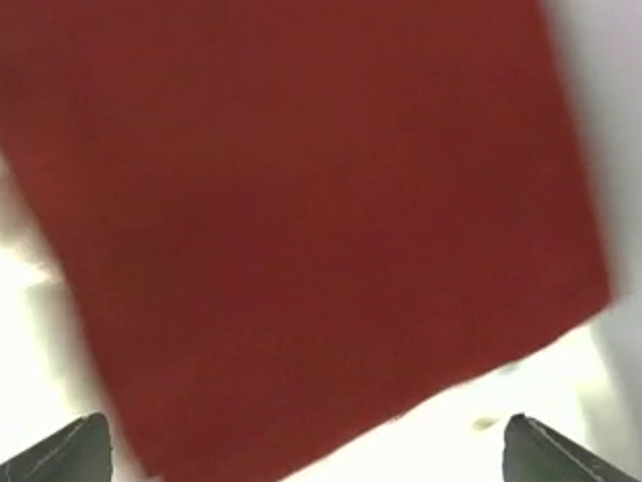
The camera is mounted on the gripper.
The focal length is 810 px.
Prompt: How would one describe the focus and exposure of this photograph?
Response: The photograph is blurred, and the pale areas near the bottom are overexposed.

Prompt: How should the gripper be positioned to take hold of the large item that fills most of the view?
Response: The gripper should be aligned with one of the item's visible edges before closing gently, as its broad face offers nothing to grasp.

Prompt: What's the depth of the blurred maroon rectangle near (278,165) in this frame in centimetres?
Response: 31.1 cm

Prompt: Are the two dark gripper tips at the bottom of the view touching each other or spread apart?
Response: Spread apart

